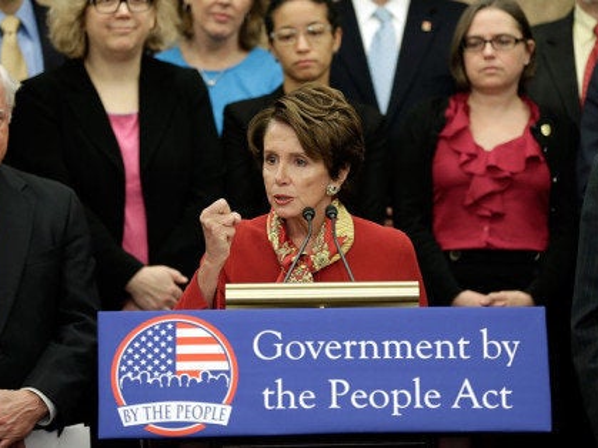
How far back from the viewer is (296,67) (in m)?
12.2

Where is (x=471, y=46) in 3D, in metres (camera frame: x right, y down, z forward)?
(0.71, -0.73, 12.23)

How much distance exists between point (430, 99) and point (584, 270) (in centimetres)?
286

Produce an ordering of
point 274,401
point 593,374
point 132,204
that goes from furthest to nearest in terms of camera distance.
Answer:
point 132,204 > point 593,374 > point 274,401

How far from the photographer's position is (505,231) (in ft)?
38.9

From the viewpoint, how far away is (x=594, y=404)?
937cm

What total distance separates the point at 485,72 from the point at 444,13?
120 cm

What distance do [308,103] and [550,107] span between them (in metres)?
3.44

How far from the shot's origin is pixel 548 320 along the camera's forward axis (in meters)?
12.1

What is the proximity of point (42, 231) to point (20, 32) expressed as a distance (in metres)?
3.33

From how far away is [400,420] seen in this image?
7.32 metres

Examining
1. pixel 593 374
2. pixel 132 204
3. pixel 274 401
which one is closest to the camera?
pixel 274 401

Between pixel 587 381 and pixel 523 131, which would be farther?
pixel 523 131

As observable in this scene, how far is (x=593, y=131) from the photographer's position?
1191 cm

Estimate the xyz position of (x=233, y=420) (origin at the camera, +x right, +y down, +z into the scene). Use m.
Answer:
(-0.16, 0.48, 7.26)

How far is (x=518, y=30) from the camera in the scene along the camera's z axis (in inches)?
481

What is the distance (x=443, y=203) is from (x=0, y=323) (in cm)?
298

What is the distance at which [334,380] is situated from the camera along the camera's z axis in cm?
736

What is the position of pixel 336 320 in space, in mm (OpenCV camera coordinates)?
(92, 240, 7398)

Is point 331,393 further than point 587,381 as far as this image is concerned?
No

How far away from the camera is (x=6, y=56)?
1278 centimetres

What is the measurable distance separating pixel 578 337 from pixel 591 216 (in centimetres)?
41

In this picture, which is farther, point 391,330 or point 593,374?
point 593,374
